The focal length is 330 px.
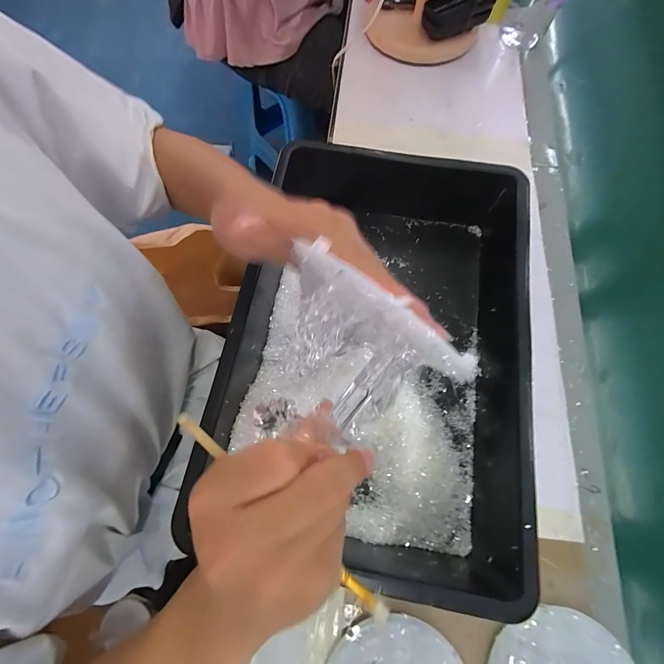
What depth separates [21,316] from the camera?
18.2 cm

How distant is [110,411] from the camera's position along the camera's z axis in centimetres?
26.0

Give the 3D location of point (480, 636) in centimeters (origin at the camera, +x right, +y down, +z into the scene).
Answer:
(13.6, 27.8, 30.2)

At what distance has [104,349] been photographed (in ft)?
0.799

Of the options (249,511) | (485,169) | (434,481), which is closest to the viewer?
(249,511)

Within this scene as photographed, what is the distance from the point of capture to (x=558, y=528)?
326mm

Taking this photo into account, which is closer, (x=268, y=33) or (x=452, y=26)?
(x=452, y=26)

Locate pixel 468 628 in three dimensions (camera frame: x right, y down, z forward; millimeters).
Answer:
(125, 273, 304)

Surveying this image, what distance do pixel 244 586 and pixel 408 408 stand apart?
0.754 feet

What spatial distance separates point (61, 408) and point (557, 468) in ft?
1.441

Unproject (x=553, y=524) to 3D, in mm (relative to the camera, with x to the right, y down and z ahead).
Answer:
(219, 191, 327)

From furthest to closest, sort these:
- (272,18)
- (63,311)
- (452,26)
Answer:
(272,18), (452,26), (63,311)

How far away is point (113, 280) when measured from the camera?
0.250 metres

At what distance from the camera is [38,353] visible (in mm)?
191

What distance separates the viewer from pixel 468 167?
1.202 feet

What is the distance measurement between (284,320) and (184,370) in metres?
0.127

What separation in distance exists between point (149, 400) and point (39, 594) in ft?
0.484

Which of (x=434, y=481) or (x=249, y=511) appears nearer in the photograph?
(x=249, y=511)

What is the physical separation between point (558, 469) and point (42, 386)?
0.448 m

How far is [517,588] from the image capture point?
23.7 cm

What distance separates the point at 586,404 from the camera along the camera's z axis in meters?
0.368

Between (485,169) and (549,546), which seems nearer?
(549,546)

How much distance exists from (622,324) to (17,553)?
1187 mm
